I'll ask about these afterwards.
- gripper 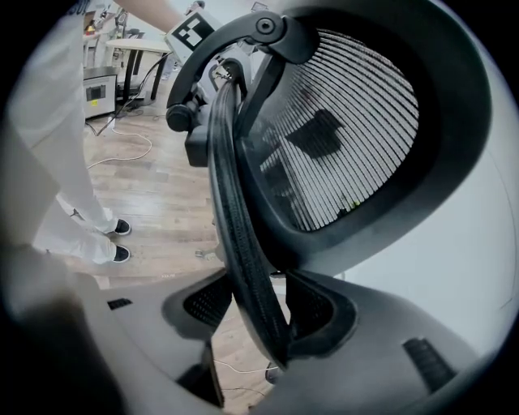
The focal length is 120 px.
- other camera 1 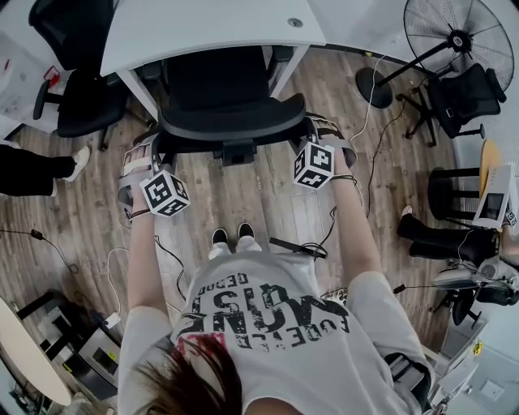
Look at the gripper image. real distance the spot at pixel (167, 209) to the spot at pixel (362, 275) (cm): 145.0
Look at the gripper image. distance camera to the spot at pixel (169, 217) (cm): 74.4
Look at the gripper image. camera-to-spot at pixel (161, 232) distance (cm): 67.4
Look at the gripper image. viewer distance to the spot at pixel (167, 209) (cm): 75.5
